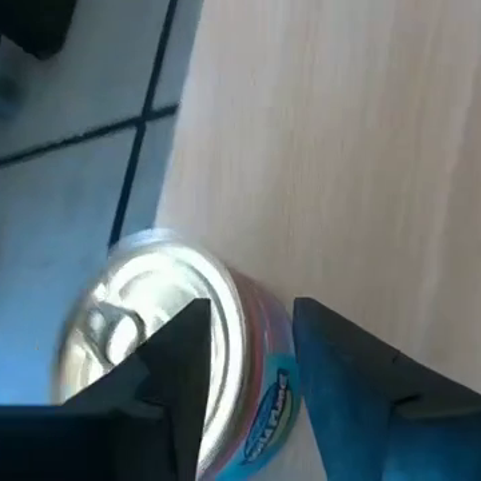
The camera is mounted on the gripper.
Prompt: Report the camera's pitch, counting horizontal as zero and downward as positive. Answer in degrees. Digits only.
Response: 49

